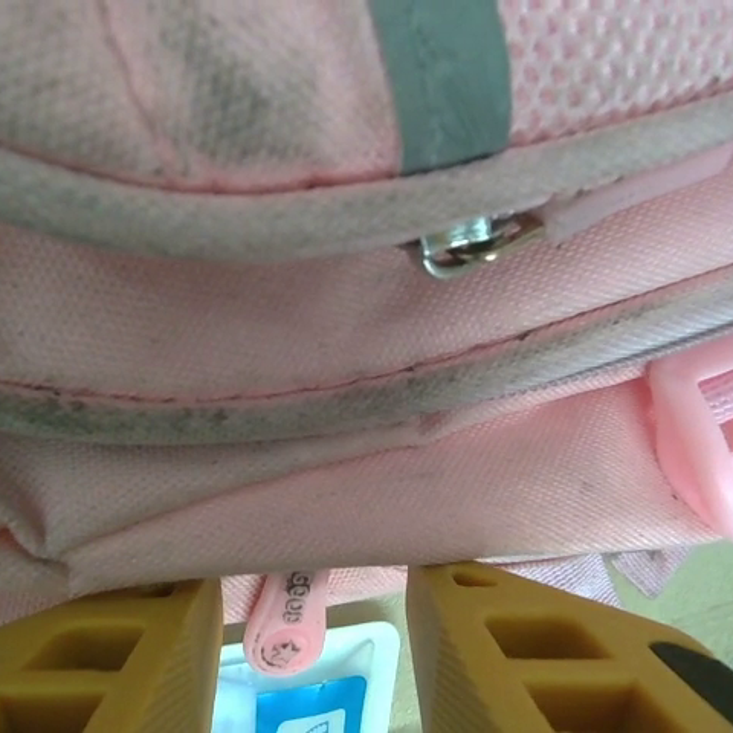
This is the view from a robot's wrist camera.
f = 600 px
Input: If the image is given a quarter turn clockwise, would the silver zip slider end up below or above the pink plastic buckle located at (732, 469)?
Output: above
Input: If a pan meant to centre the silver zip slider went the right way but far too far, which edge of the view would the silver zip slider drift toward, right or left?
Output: left
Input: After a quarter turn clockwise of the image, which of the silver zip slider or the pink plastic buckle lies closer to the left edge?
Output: the pink plastic buckle
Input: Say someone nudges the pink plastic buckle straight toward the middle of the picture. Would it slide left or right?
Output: left
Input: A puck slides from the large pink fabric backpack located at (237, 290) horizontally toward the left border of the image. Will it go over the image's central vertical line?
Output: no
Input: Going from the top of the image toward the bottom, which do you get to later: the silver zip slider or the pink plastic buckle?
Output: the pink plastic buckle
